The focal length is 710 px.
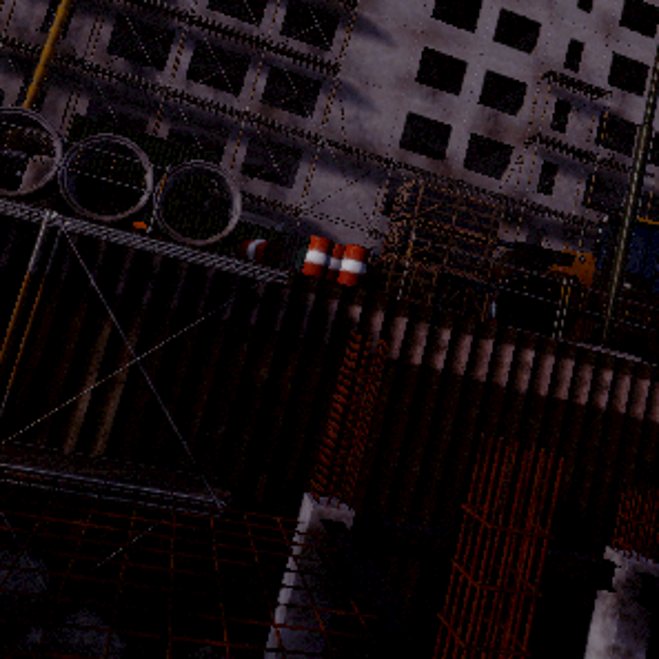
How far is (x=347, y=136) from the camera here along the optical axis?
38228mm

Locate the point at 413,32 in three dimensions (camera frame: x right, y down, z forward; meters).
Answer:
(4.87, -17.14, 38.53)

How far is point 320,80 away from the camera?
37560 mm

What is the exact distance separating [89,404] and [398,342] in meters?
5.91

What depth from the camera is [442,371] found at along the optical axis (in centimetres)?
1496

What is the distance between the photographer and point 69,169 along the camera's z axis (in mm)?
13538

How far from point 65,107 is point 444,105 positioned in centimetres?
2013

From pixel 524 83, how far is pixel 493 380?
3054 cm

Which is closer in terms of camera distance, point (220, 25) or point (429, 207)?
point (429, 207)

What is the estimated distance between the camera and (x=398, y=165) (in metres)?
37.1

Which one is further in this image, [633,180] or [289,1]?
[289,1]

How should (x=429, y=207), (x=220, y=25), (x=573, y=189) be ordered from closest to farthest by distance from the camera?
(x=429, y=207) < (x=220, y=25) < (x=573, y=189)

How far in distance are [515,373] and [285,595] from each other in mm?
7392

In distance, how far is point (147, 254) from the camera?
13794 mm

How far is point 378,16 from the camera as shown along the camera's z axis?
125ft

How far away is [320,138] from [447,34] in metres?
10.6

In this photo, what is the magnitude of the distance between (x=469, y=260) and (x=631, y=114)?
106 feet

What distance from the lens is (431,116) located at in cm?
3909

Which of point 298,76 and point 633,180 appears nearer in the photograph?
point 633,180

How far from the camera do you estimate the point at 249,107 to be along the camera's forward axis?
37127 mm

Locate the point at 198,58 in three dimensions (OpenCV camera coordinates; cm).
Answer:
(-765, -1609, 4099)

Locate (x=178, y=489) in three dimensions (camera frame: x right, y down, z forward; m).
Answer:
(-2.48, 2.59, 12.88)

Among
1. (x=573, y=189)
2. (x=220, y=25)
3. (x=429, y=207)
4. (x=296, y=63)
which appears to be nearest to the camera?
(x=429, y=207)
